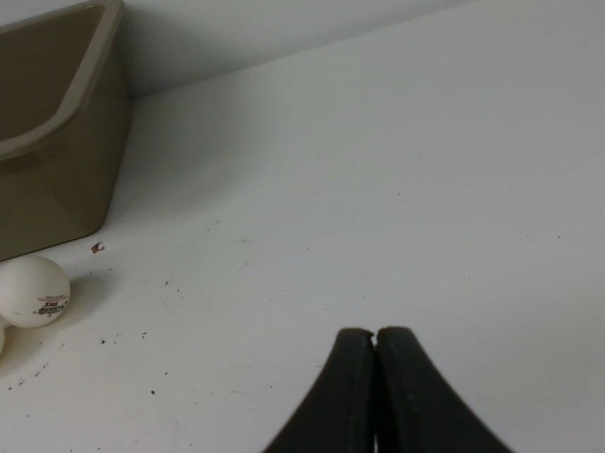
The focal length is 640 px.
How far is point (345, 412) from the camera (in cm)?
8.5
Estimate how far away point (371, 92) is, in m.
0.484
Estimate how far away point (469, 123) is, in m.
0.422
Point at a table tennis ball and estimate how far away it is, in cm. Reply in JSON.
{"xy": [30, 289], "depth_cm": 34.7}
